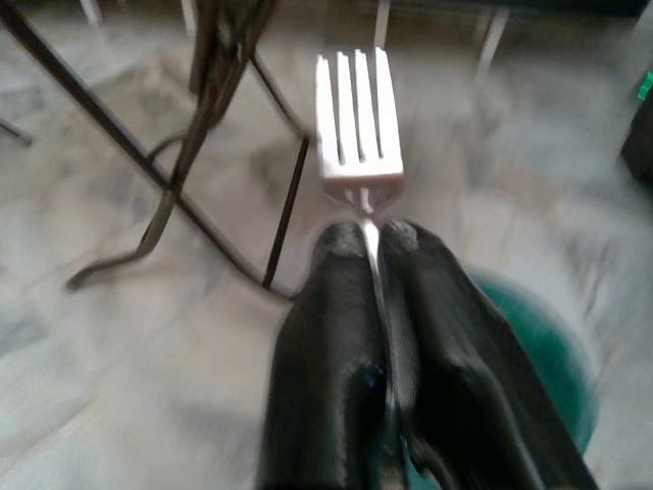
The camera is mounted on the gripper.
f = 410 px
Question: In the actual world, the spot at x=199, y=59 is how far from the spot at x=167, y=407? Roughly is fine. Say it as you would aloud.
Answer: twenty-four inches

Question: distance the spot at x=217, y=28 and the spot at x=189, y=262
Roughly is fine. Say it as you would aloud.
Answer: twenty-one inches

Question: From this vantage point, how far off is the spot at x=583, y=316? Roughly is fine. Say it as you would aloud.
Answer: thirty-five inches

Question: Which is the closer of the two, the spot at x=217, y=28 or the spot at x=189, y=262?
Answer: the spot at x=217, y=28

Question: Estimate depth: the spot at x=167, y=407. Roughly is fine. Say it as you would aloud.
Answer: thirty inches

